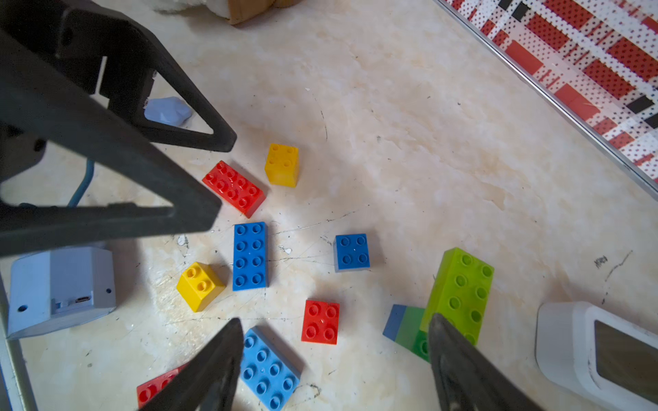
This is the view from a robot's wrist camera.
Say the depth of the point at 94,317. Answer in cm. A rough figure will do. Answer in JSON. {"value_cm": 22}
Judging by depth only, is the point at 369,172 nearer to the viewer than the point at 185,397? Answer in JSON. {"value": false}
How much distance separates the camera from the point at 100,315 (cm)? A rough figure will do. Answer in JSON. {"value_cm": 22}
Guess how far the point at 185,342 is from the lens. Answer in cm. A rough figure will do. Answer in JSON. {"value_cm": 22}
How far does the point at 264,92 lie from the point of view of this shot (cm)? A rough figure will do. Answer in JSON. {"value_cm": 33}
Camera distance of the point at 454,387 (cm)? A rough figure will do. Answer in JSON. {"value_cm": 8}
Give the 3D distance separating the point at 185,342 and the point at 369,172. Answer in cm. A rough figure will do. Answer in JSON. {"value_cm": 27}
